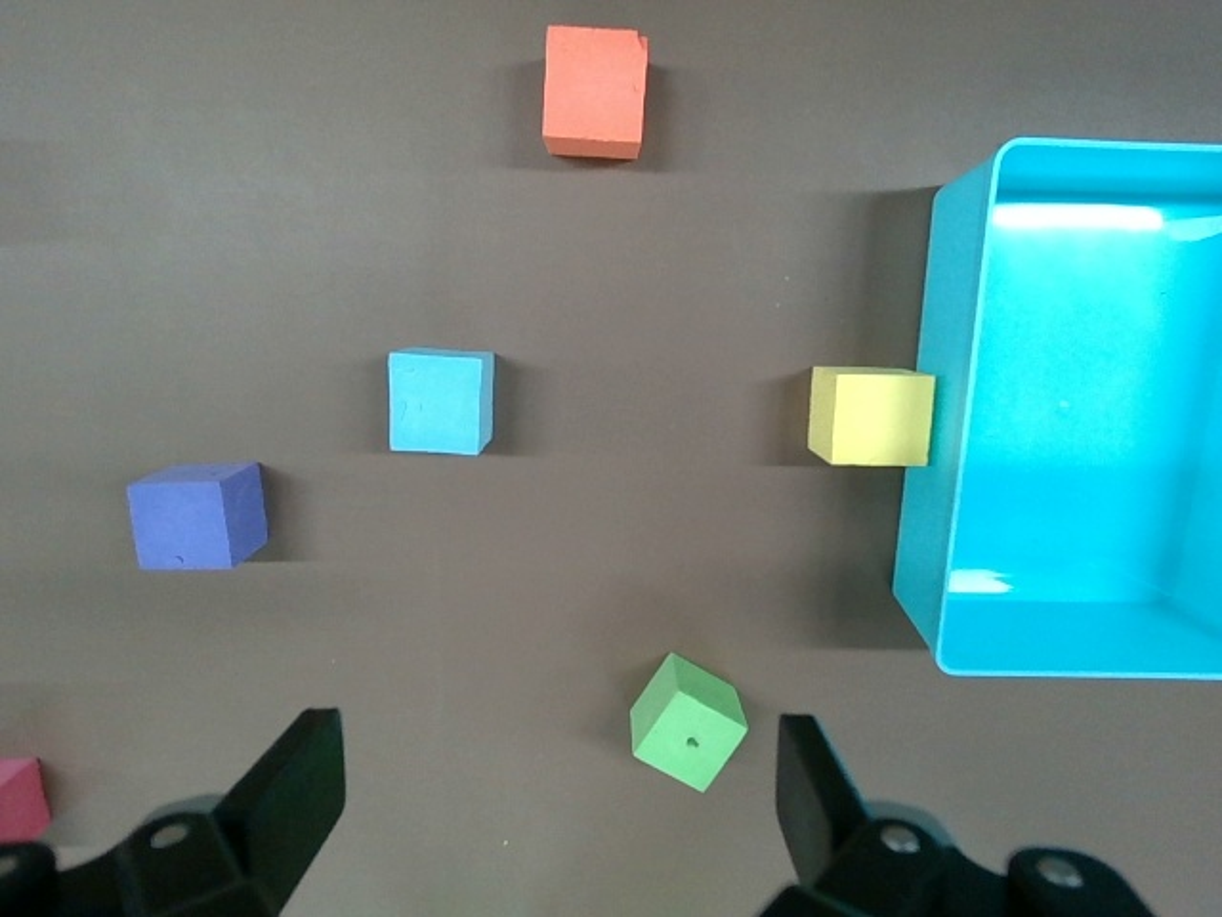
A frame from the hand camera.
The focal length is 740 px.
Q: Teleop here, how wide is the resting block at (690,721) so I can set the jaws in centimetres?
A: roughly 7.8 centimetres
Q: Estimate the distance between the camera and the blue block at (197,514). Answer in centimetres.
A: roughly 48.7 centimetres
